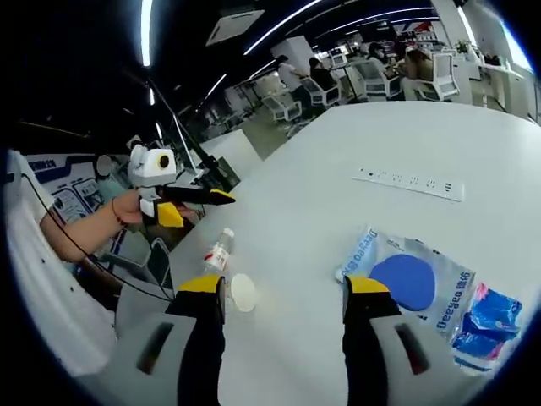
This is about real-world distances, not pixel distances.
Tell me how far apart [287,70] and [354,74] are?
1.42 meters

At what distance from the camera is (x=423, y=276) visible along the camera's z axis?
17.2cm

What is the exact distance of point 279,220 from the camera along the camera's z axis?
17.65 inches

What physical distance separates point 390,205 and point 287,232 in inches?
9.09

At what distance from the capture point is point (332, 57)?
2633 millimetres

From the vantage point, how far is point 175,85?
3.48 meters

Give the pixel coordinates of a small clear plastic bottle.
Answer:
(220, 250)

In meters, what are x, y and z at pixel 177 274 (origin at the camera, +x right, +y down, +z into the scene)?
(-0.340, 0.257, 0.477)

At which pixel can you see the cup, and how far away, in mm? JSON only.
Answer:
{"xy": [243, 292], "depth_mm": 283}

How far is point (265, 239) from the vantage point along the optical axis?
41.8cm

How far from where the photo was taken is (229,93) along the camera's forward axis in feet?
15.03

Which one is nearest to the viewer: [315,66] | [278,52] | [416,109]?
[416,109]

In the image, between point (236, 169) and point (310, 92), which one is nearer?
point (236, 169)

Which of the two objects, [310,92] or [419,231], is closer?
[419,231]

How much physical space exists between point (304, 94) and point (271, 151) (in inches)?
50.18

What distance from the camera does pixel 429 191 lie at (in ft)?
0.88

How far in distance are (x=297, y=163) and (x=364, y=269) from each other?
1.500 ft

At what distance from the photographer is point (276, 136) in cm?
367.3

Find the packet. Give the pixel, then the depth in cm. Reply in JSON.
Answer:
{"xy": [410, 279], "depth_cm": 18.2}

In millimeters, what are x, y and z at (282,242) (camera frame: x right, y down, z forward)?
(6, 101, 386)
